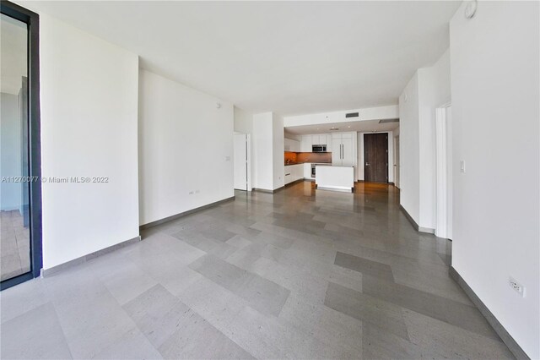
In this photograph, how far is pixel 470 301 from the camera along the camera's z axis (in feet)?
5.31

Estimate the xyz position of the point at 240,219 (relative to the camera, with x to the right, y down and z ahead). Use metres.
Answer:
(-0.64, 0.84, 3.81)

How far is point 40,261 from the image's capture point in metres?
2.02

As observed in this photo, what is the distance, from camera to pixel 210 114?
4.52m

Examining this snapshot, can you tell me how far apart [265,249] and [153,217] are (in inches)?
93.8

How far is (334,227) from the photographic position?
11.0ft

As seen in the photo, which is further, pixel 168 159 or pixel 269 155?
pixel 269 155

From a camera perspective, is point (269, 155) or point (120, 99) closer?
point (120, 99)

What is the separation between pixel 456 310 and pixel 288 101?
501 cm

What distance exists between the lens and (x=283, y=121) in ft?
23.4

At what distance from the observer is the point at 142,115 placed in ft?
10.6

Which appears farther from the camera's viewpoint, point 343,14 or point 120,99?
point 120,99

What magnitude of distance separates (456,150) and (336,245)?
1806mm

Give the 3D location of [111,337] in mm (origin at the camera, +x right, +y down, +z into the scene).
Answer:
(-1168, 1162, 1314)

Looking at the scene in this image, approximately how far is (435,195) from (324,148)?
661cm

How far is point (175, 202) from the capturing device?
3811mm

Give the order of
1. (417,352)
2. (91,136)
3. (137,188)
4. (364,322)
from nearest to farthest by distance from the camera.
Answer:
(417,352) < (364,322) < (91,136) < (137,188)

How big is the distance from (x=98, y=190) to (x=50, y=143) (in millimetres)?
707

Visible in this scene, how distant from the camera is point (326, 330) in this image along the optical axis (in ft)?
4.42

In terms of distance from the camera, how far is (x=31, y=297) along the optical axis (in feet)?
5.64

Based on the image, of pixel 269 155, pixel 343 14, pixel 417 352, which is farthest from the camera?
pixel 269 155

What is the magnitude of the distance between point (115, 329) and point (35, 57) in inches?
116

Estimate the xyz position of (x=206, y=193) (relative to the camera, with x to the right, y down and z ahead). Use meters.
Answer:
(-1.63, 0.33, 4.54)
